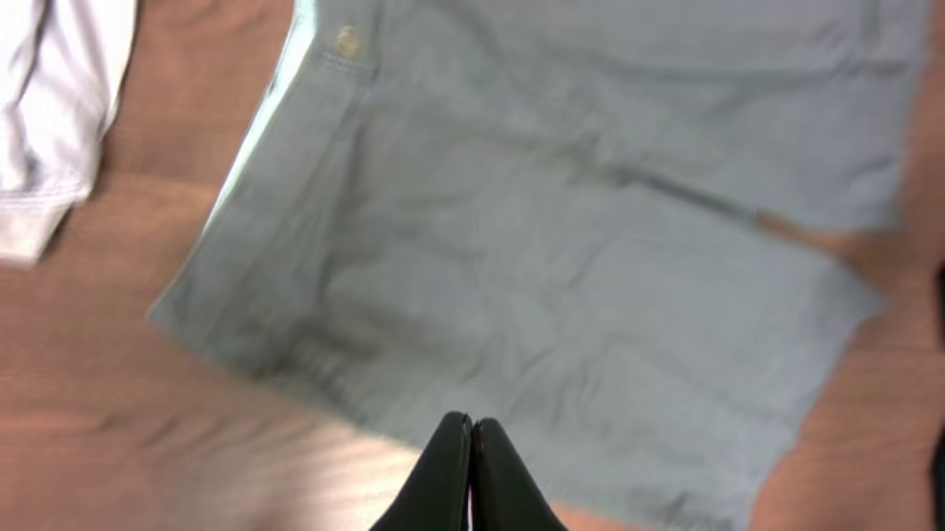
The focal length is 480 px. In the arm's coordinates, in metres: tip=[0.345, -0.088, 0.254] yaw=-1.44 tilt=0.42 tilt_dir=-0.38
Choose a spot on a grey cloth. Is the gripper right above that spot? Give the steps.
Grey cloth: at (431, 272)
Spot straight below the gripper: (396, 280)
Error right in the image ~ 0.026 m
Error up in the image ~ 0.007 m
Image right, in the arm's axes = (cos(yaw), sin(yaw)) = (cos(-1.44), sin(-1.44)) = (0.130, -0.991)
Image up, in the arm's axes = (-sin(yaw), cos(yaw)) = (0.991, 0.130)
Move = error right * image right + error up * image up = 0.026 * (0.130, -0.991) + 0.007 * (0.991, 0.130) = (0.010, -0.025) m
Target = tip + move = (0.345, -0.088) + (0.010, -0.025) = (0.355, -0.113) m
Length of the move = sqrt(0.010**2 + (-0.025)**2) = 0.027 m
Lined up (within 0.02 m)? 0.027 >= 0.02, so no
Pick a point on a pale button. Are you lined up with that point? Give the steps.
Pale button: at (346, 42)
Spot straight below the gripper: (396, 280)
Error right in the image ~ -0.034 m
Error up in the image ~ 0.166 m
Image right, in the arm's axes = (cos(yaw), sin(yaw)) = (cos(-1.44), sin(-1.44)) = (0.130, -0.991)
Image up, in the arm's axes = (-sin(yaw), cos(yaw)) = (0.991, 0.130)
Move = error right * image right + error up * image up = -0.034 * (0.130, -0.991) + 0.166 * (0.991, 0.130) = (0.160, 0.055) m
Target = tip + move = (0.345, -0.088) + (0.160, 0.055) = (0.505, -0.033) m
Length of the move = sqrt(0.160**2 + 0.055**2) = 0.169 m
Lined up (within 0.02 m)? 0.169 >= 0.02, so no
